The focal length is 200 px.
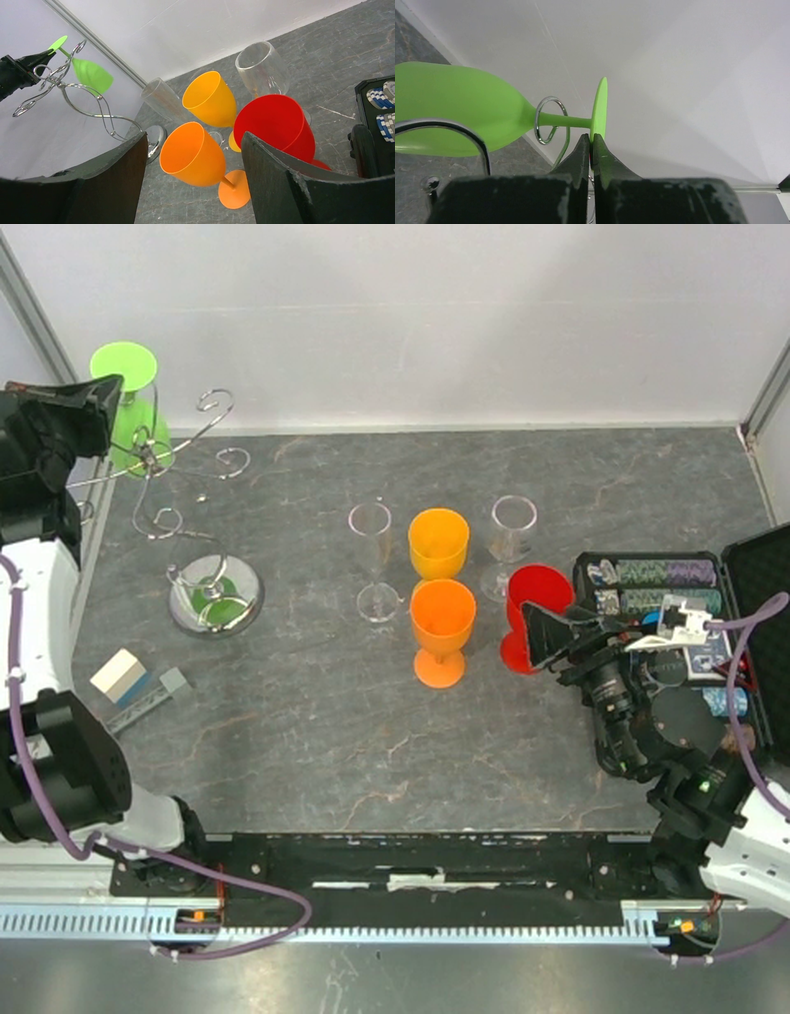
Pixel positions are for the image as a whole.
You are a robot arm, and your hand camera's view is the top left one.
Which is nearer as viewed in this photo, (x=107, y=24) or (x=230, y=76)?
(x=230, y=76)

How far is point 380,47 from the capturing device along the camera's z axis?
377mm

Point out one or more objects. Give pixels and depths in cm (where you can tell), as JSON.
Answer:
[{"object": "red goblet", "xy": [275, 121], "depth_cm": 26.2}, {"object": "clear glass", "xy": [261, 67]}]

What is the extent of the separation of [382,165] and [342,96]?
17.2 centimetres

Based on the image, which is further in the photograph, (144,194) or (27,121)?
(27,121)

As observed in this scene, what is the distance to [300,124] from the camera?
23.2cm

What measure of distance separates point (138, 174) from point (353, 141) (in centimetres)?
25.0

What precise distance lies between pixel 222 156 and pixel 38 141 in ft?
2.23

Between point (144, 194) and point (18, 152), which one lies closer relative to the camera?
point (144, 194)

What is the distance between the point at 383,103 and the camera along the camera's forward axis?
26.4cm

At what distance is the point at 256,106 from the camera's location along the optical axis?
25.7 cm

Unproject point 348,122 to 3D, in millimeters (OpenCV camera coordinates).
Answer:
(252, 16, 329)

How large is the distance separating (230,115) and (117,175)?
11.39 inches

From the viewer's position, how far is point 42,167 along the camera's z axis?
26.29 inches

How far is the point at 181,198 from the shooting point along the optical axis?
450 mm

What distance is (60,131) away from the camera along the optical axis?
0.72 metres

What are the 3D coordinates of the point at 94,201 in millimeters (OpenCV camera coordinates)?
(-36, 31, 71)

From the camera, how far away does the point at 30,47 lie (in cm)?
69.7
